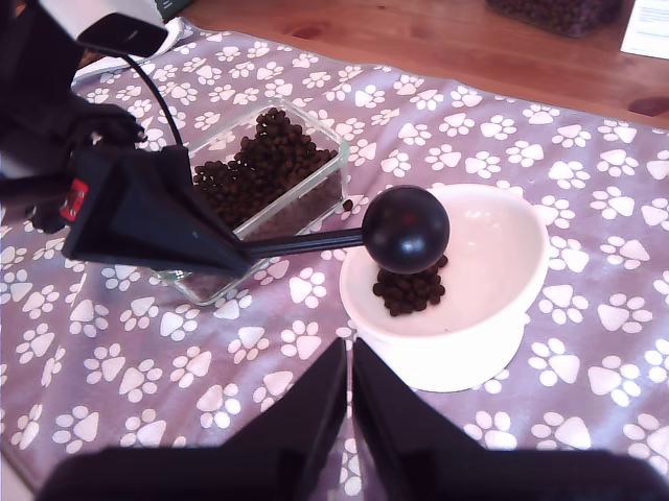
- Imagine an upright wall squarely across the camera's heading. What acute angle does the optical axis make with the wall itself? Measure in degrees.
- approximately 38 degrees
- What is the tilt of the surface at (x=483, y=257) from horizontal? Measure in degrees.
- approximately 40 degrees
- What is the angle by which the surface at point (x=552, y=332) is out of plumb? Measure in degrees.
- approximately 90 degrees
